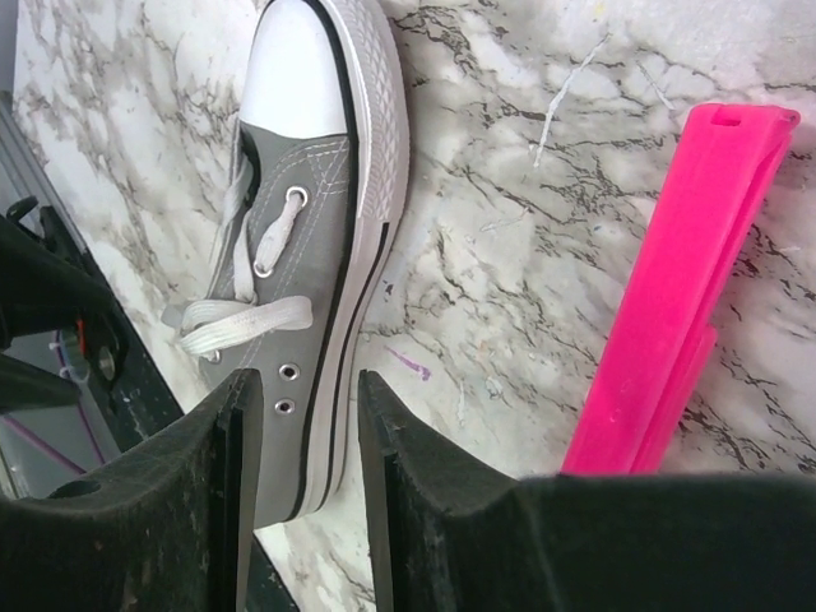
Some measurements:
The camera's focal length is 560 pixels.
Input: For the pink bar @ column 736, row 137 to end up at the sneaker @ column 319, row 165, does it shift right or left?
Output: Left.
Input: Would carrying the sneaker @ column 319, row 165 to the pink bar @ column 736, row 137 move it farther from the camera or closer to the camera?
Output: Closer.
